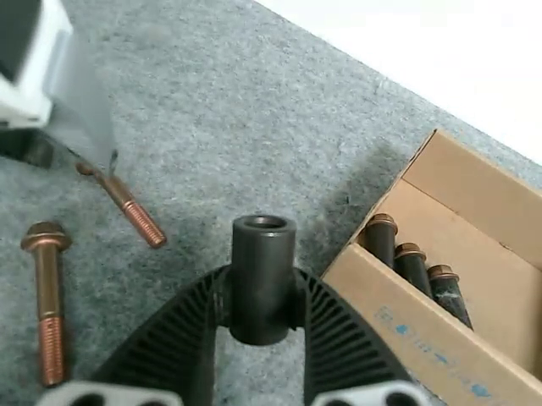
| front-most of the surface at (97, 19), the surface at (214, 232) | the surface at (214, 232) |
| distance camera to the surface at (267, 63) | 35 cm |
| camera depth of the surface at (18, 343) | 16 cm |
| the surface at (304, 113) depth beyond the surface at (416, 312) | 15 cm |
| the surface at (58, 319) distance to camera | 16 cm |
| the surface at (214, 232) ↔ the surface at (304, 113) distance | 15 cm |
